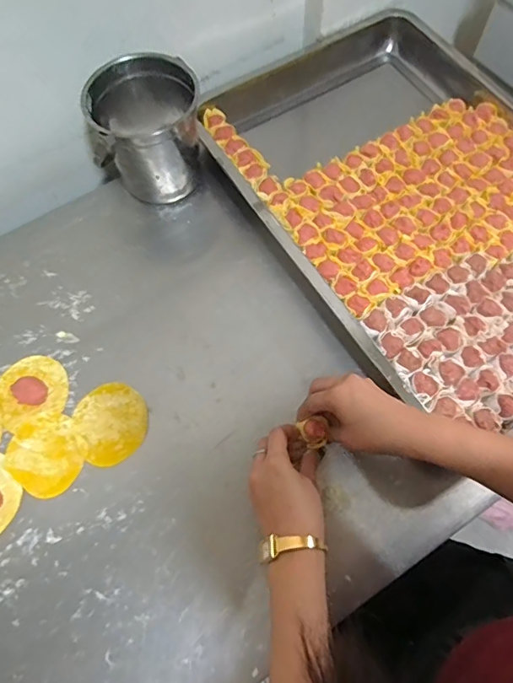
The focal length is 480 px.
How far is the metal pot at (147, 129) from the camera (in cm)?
61.6
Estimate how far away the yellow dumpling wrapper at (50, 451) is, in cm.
52.0
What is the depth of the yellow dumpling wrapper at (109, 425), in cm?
53.2
